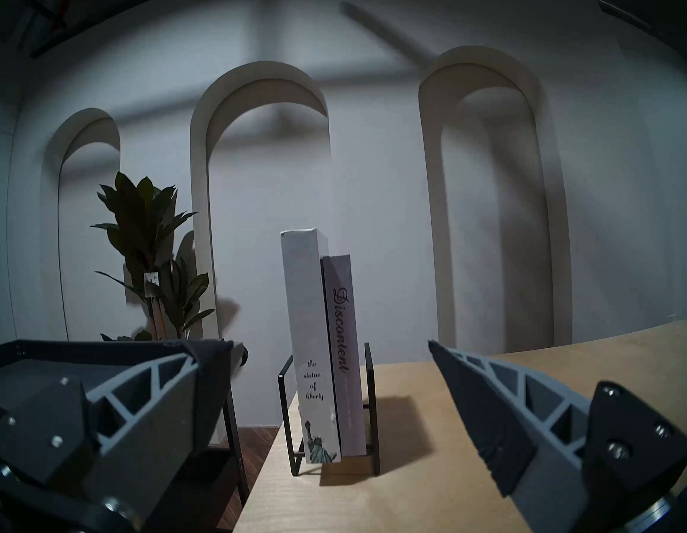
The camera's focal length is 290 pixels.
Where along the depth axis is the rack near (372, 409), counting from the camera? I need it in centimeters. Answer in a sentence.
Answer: The estimated depth of the rack near (372, 409) from the camera is 32.9 cm.
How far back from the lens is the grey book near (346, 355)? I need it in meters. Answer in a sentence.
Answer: The camera is separated from the grey book near (346, 355) by 0.320 m.
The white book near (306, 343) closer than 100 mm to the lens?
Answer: No
